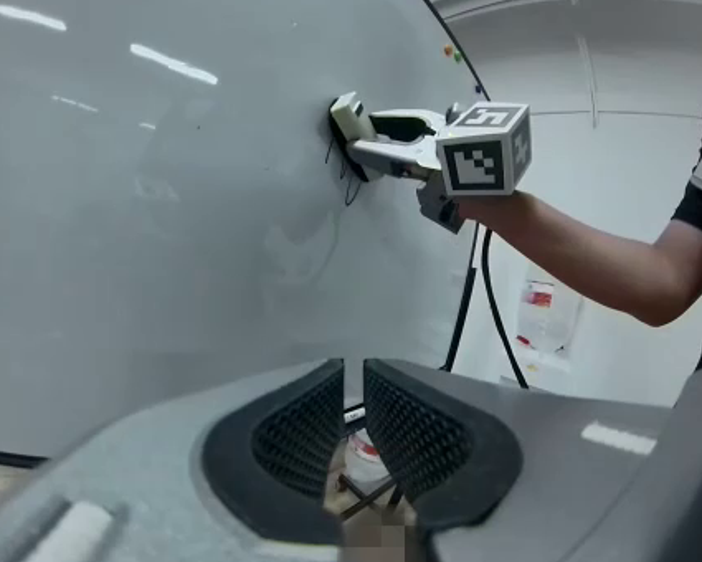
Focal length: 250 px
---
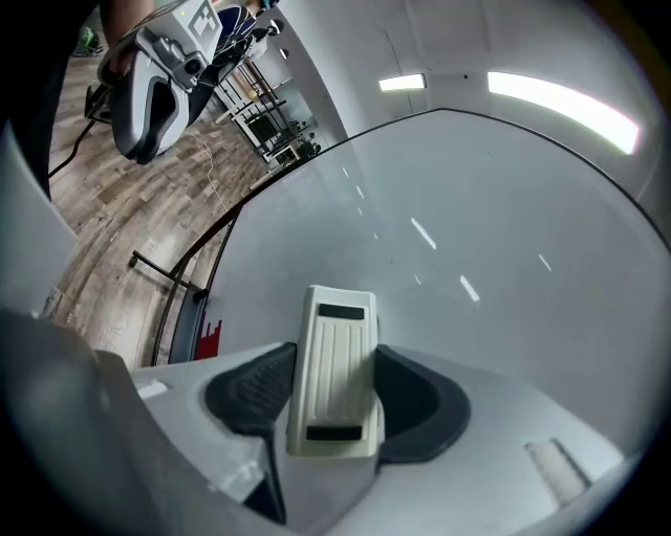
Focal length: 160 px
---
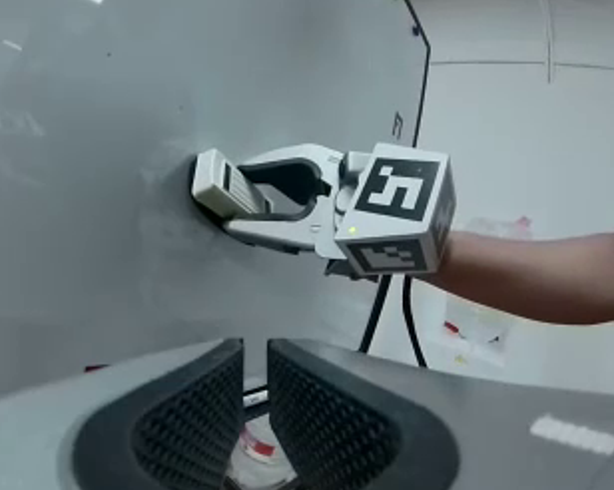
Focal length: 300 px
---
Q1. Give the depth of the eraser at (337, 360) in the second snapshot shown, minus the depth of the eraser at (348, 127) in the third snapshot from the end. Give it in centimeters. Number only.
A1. -17.1

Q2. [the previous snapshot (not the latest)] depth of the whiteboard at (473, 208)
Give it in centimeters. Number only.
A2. 14.5

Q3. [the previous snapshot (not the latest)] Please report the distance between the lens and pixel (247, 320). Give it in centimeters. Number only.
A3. 19.2

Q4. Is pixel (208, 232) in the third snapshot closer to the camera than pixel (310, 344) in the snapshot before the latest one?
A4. No

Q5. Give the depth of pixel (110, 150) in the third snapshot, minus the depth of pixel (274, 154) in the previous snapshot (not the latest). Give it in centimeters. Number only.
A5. -346.2

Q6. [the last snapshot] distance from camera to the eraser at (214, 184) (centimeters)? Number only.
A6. 25.1

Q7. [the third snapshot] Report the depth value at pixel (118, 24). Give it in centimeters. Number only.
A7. 17.9

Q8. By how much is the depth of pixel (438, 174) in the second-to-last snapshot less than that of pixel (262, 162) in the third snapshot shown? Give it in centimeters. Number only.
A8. 10.0

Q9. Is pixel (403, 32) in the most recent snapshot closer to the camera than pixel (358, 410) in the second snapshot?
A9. No

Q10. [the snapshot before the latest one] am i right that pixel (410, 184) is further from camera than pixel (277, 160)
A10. No

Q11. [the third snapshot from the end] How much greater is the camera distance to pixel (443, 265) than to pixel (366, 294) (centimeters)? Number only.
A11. 18.1

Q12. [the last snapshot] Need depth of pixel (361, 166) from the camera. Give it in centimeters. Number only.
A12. 23.9

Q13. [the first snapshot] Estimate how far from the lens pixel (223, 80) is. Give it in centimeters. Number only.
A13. 18.6

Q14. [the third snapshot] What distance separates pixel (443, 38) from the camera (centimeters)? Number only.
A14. 141.5

